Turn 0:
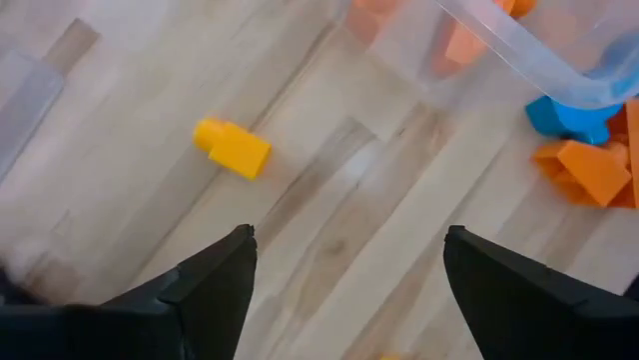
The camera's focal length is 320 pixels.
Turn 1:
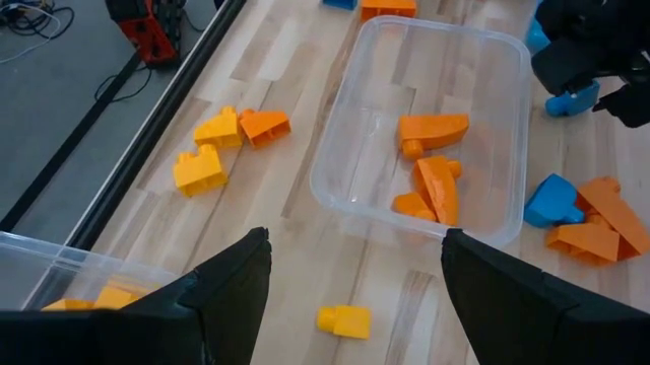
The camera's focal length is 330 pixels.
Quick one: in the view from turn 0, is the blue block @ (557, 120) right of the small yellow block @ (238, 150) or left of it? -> right
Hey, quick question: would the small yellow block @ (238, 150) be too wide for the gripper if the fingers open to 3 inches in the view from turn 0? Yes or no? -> no
